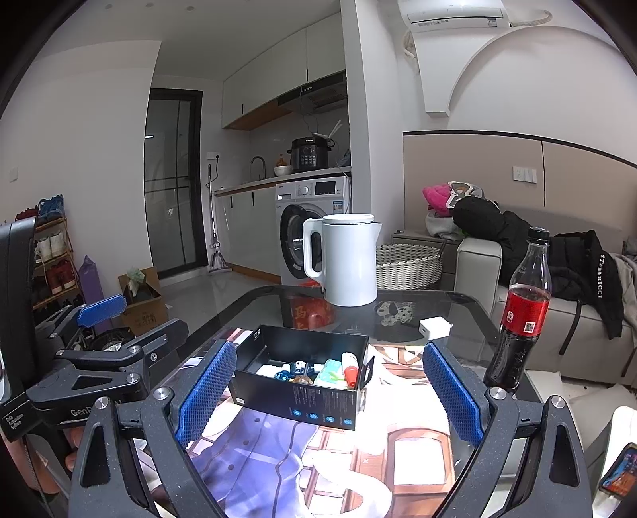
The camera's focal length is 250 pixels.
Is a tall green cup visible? no
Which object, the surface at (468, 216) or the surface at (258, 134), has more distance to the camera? The surface at (258, 134), by depth.
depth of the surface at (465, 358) Its depth is about 375 mm.
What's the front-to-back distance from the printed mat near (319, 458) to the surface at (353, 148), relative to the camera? 1033 mm more distance.
